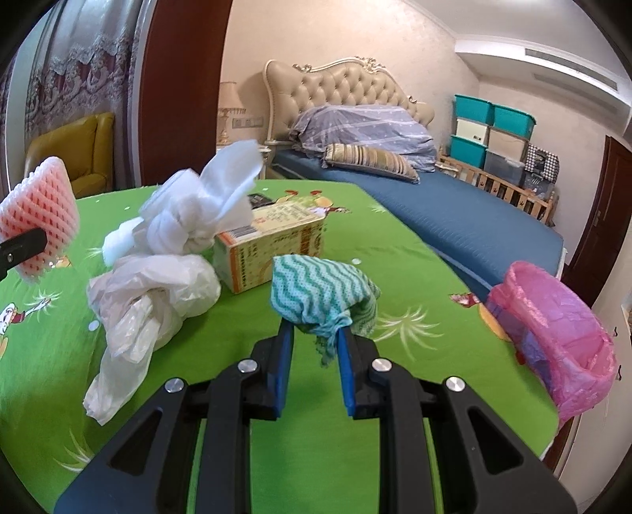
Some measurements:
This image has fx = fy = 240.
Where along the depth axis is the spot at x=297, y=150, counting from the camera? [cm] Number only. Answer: 169.9
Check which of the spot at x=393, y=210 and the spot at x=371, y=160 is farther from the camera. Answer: spot at x=371, y=160
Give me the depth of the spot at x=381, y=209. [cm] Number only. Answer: 42.7
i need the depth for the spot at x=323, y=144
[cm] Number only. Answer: 151.1
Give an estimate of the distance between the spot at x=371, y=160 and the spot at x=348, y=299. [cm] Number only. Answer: 129.9
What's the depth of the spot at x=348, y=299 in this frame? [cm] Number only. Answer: 10.7
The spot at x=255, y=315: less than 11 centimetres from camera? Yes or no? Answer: no
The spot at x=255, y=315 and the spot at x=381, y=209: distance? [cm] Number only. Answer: 32.3
